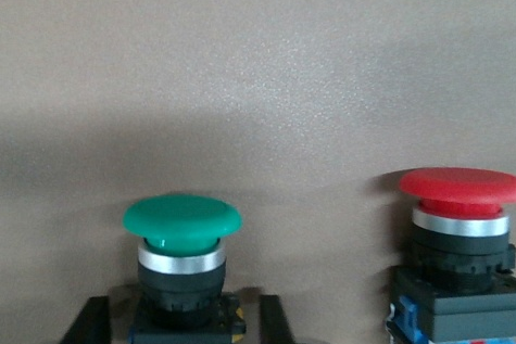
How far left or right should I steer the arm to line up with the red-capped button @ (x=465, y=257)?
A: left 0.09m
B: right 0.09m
B

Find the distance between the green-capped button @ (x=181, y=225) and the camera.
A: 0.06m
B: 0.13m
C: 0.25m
B

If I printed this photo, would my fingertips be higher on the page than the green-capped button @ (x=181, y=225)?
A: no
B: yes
A

